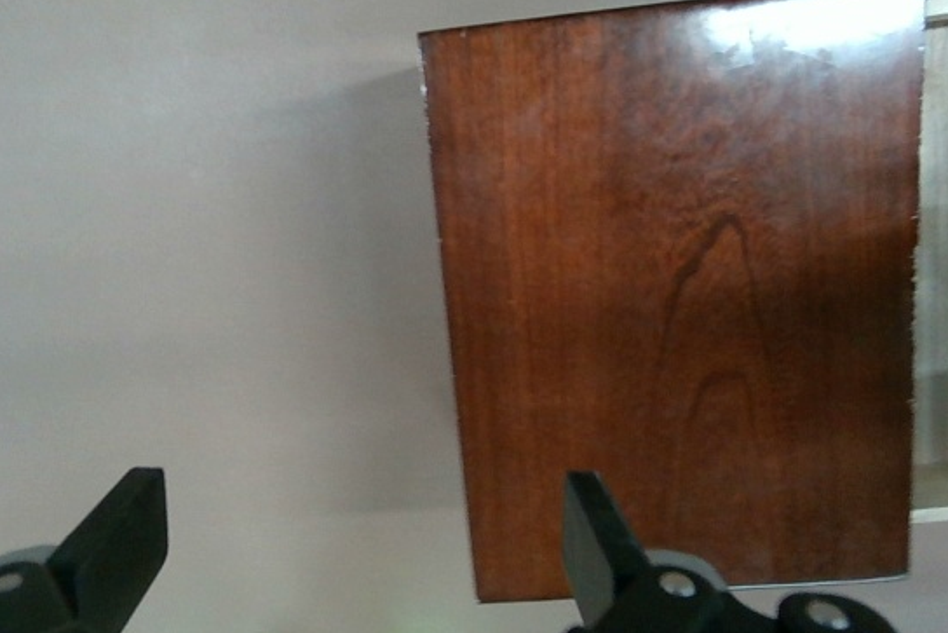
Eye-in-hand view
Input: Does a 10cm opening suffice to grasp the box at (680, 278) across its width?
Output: no
